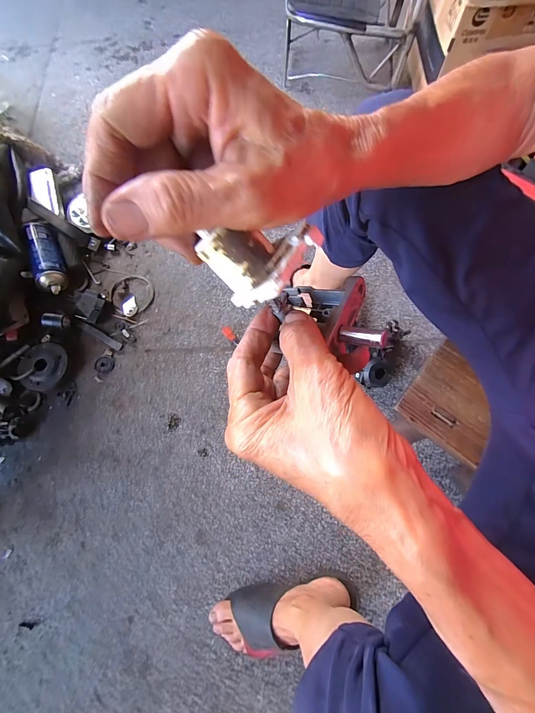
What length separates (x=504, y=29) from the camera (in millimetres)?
695

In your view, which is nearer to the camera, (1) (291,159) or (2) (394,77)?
(1) (291,159)

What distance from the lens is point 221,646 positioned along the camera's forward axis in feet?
1.715

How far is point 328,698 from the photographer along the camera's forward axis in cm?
23.0

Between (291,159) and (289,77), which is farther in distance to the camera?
(289,77)

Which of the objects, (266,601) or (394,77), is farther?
(394,77)

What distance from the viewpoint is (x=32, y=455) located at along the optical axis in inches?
25.33

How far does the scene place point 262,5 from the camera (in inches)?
42.82

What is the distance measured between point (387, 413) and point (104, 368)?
60.2 centimetres

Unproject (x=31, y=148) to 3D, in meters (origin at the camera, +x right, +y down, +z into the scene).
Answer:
(-0.621, -0.550, 0.830)

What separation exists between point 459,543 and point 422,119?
0.716 feet

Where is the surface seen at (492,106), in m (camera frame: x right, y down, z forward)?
(0.145, -0.162, 0.203)

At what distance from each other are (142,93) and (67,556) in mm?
733

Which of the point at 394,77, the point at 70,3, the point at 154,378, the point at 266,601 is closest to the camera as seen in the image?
the point at 266,601

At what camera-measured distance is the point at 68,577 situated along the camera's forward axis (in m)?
0.572

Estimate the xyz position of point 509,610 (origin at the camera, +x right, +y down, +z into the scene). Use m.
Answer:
(0.096, 0.101, 0.125)

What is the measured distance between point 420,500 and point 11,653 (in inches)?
31.67

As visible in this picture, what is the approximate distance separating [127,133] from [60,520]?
71.2 cm

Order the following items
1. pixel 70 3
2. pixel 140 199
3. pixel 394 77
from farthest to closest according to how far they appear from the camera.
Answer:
1. pixel 70 3
2. pixel 394 77
3. pixel 140 199

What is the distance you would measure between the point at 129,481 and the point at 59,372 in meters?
0.273

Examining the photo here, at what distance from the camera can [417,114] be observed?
0.177m

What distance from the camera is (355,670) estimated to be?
0.724ft

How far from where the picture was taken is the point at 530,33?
27.87 inches
